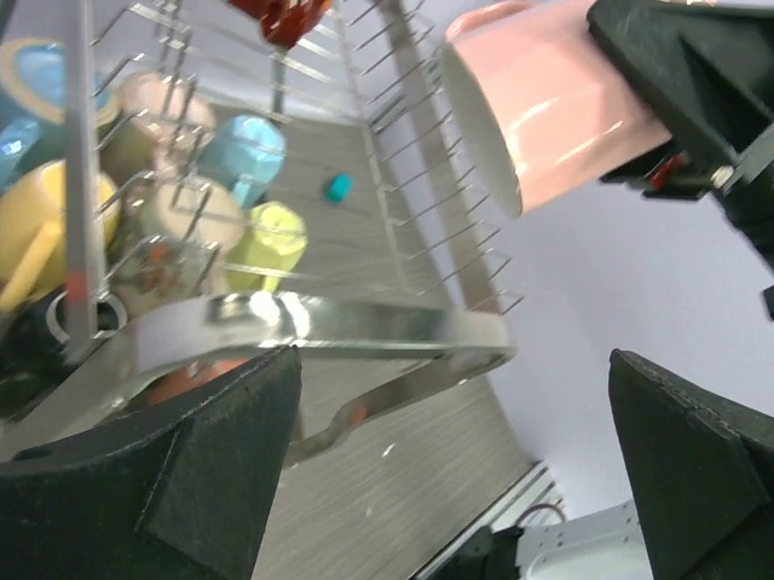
**Moving the light blue cup at (18, 132) and the pale pink cup at (553, 117) only sideways so that one eclipses the other as seen from the camera, which does the eclipsing, the pale pink cup at (553, 117) or the light blue cup at (18, 132)?**
the pale pink cup

**Scanning the picture right to left like Arabic text, which would you reach first, the pale pink cup at (553, 117) or the light blue cup at (18, 132)?**
the pale pink cup

**Poking the pale pink cup at (553, 117) so it drifts toward the light blue cup at (18, 132): left or right side, as the camera sees it?**
right

**Relative to the light blue cup at (18, 132), does the pale pink cup at (553, 117) belong to the background or the foreground of the shot?**
the foreground

